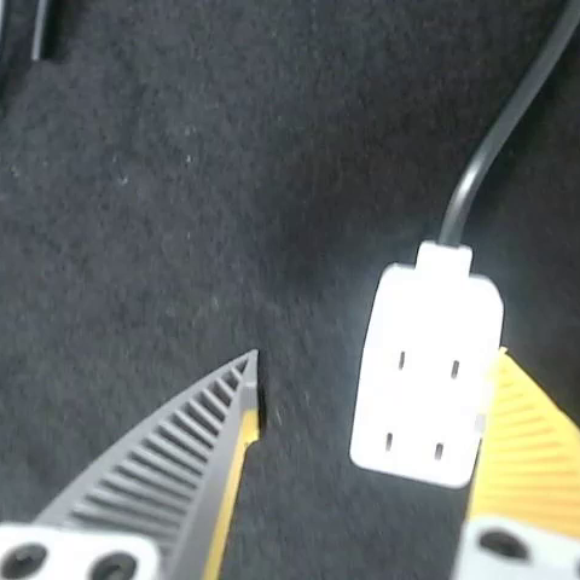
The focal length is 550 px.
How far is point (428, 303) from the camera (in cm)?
11.7
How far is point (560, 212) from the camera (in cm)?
13.3
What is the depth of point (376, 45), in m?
0.125
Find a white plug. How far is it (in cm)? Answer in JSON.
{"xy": [433, 338], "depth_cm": 11.8}
